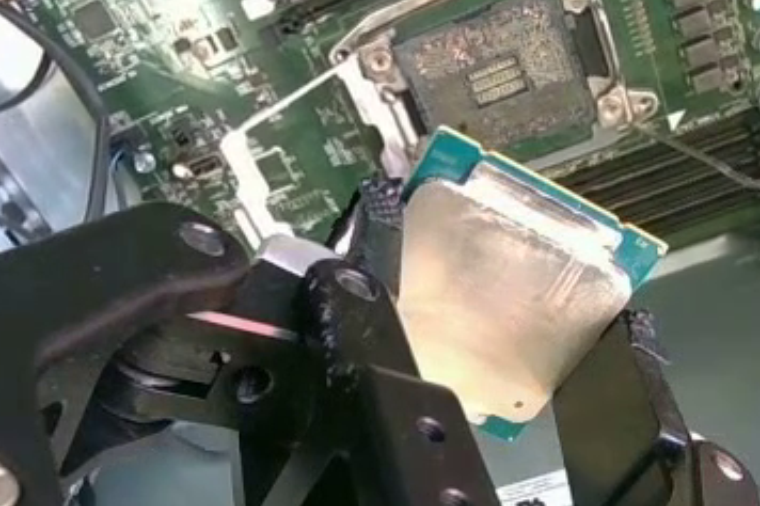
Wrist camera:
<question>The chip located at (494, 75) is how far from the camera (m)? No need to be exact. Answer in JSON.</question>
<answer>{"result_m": 0.30}</answer>
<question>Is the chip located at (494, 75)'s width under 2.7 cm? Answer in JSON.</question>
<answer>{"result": false}</answer>
